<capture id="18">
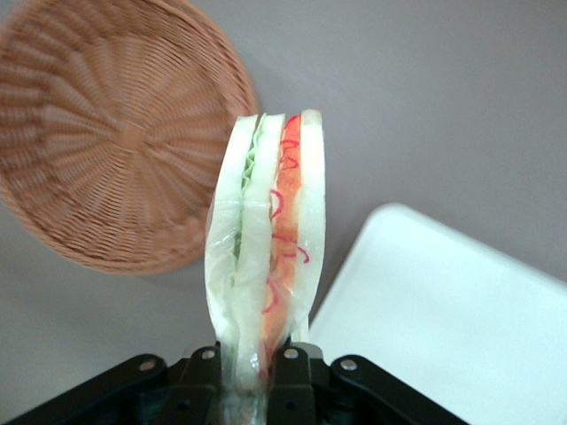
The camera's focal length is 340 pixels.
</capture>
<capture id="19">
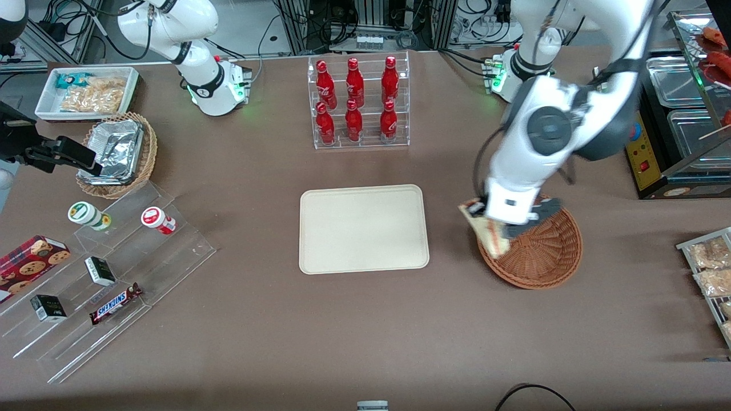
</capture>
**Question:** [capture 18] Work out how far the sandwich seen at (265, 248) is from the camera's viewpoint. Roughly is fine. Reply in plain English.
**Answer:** The camera is 133 mm from the sandwich seen at (265, 248).

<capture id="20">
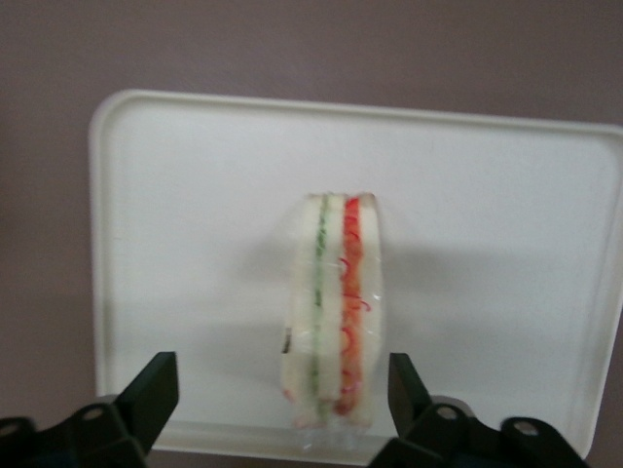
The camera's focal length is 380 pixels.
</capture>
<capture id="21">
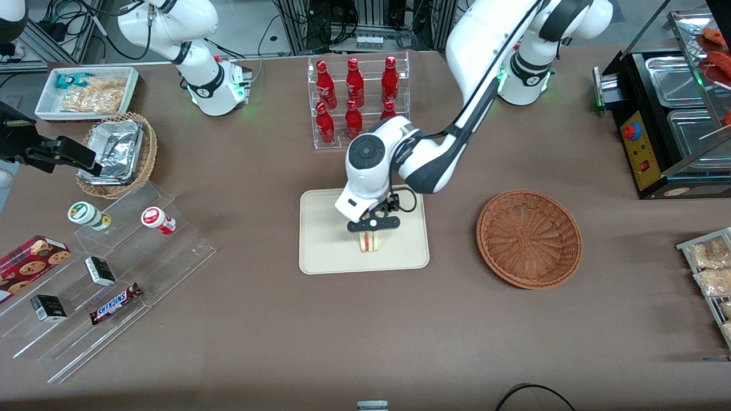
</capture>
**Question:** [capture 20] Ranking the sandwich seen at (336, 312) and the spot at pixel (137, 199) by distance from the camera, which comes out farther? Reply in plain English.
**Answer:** The farther one is the spot at pixel (137, 199).

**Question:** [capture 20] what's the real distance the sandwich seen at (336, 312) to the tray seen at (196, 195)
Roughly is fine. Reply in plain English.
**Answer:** That's roughly 134 mm.

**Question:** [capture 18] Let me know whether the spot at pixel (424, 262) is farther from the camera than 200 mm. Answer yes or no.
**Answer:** Yes.

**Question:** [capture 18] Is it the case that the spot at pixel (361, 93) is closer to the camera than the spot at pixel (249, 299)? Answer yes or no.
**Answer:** No.

